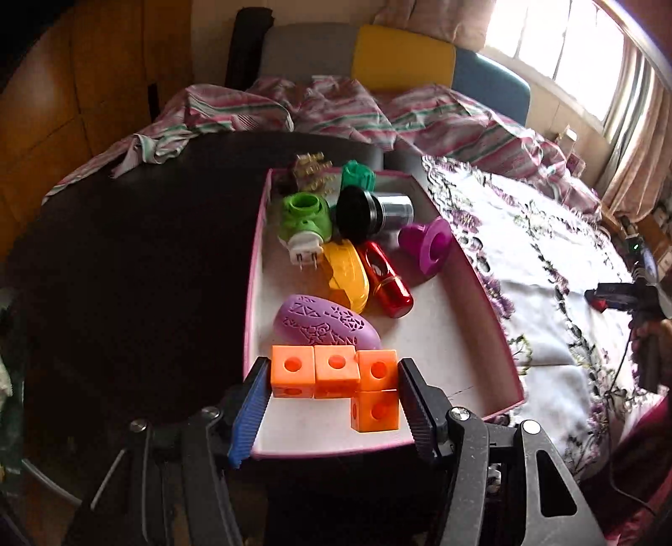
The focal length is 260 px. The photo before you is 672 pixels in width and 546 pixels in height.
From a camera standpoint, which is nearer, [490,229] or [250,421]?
[250,421]

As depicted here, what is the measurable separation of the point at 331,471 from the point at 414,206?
29.9 cm

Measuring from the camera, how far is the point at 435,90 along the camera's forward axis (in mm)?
602

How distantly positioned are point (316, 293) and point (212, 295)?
9.4 cm

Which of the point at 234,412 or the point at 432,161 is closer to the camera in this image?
the point at 234,412

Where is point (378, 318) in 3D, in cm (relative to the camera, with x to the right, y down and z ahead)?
(3.6, 2.0, 20.6)

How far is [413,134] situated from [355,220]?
563 millimetres

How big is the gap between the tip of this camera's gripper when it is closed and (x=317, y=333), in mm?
36

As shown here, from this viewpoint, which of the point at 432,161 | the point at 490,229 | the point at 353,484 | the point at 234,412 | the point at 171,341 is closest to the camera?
the point at 234,412

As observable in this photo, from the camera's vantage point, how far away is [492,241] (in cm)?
30.1

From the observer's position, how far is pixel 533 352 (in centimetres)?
19.5

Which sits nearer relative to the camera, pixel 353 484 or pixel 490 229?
pixel 353 484

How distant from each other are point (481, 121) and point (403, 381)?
788 mm

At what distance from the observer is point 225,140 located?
0.432m

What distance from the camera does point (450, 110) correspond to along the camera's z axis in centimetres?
57.6

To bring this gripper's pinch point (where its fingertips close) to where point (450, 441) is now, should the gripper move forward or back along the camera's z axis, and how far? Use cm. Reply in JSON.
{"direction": "back", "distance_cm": 6.6}

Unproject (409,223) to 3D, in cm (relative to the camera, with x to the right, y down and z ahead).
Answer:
(7.6, -7.1, 24.5)

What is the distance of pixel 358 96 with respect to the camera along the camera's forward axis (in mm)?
568

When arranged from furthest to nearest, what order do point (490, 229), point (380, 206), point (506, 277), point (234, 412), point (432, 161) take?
point (432, 161)
point (490, 229)
point (506, 277)
point (380, 206)
point (234, 412)

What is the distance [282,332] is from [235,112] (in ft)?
2.075

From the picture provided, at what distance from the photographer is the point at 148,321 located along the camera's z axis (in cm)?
19.0

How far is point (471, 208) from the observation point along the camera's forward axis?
34.5cm

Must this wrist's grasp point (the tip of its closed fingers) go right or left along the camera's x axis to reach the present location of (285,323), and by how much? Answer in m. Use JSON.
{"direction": "left", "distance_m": 0.031}

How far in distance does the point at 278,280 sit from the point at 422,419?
0.172 metres

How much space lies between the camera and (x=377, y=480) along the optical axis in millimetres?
139

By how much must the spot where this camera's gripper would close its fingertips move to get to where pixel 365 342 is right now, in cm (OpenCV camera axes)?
(2.1, -0.3, 3.1)

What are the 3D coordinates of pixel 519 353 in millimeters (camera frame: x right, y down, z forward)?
(177, 56, 195)
